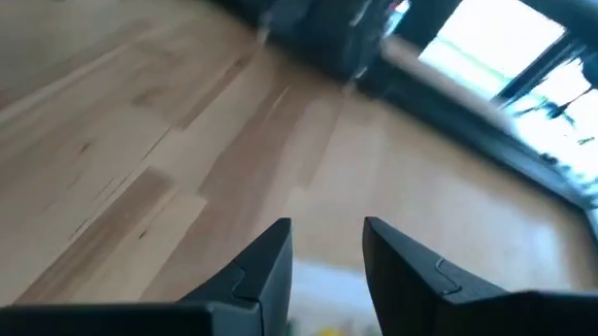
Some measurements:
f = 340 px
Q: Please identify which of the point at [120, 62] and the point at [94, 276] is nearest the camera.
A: the point at [94, 276]
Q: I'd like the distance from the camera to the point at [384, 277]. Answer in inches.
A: 3.3 inches
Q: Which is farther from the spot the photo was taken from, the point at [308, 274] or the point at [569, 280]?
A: the point at [569, 280]
